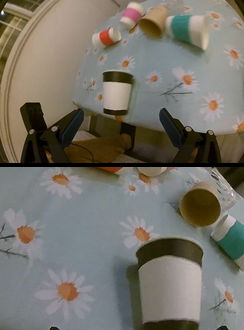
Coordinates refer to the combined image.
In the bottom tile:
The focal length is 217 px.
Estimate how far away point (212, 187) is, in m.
0.37
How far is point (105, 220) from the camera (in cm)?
26.1
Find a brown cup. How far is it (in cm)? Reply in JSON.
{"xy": [199, 205], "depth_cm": 34.5}
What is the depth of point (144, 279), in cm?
21.3
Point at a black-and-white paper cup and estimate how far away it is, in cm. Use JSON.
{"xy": [169, 288], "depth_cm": 19.5}
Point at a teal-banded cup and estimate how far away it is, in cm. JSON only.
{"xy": [238, 243], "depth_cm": 34.2}
